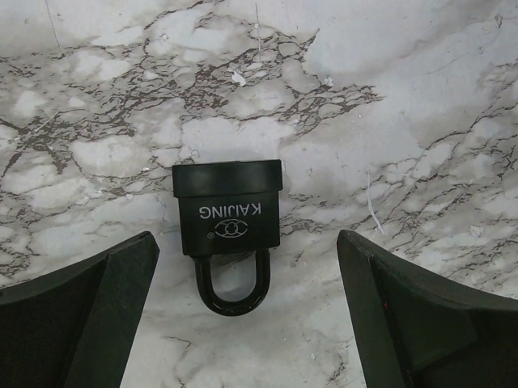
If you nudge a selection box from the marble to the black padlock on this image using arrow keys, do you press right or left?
left
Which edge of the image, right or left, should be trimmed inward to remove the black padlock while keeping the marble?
left
